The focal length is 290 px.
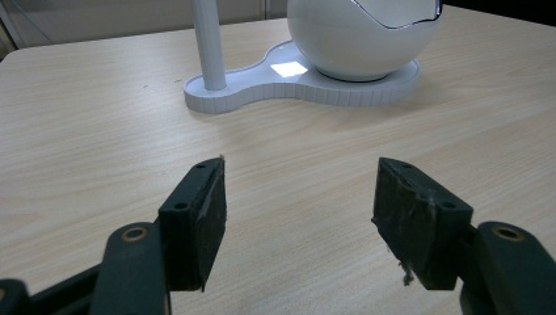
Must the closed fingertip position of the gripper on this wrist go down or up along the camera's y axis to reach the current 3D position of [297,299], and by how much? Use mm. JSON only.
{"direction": "down", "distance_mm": 54}

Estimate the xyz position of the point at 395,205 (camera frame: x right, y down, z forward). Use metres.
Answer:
(0.036, 0.015, 0.088)

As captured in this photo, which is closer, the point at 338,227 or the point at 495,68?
the point at 338,227

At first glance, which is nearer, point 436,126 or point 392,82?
point 436,126

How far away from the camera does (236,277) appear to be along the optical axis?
5.11 inches

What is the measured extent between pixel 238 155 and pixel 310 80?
0.115 m

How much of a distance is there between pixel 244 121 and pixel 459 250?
0.628 ft

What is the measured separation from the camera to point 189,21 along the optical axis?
1.491m

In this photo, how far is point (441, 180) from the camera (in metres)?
0.184

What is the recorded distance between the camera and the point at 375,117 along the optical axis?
24.5cm

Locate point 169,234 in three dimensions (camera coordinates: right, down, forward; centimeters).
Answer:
(-2.6, 1.9, 7.0)

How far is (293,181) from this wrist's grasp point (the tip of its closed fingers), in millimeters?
68

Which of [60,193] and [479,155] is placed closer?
[60,193]

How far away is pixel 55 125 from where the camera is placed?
0.229 meters

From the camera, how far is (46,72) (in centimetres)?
31.6

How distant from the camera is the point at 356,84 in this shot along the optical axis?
0.265 meters

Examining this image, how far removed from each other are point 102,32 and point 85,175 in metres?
1.482

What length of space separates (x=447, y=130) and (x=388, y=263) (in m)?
0.146

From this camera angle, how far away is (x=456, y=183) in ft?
0.595

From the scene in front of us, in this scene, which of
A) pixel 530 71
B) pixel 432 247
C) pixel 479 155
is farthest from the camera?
pixel 530 71

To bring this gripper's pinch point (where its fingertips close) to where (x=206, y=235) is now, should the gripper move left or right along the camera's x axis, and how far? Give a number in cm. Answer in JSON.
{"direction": "left", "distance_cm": 3.0}

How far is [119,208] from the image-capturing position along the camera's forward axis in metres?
0.161

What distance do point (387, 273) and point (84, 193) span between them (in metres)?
0.174

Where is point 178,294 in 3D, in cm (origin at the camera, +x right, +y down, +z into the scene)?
(-4.3, 6.0, 12.4)

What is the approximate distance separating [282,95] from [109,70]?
0.689 feet

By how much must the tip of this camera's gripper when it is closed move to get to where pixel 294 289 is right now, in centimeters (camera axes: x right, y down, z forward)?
(-0.2, 5.1, 1.2)

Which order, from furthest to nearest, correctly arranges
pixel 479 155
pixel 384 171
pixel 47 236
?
pixel 479 155 > pixel 47 236 > pixel 384 171
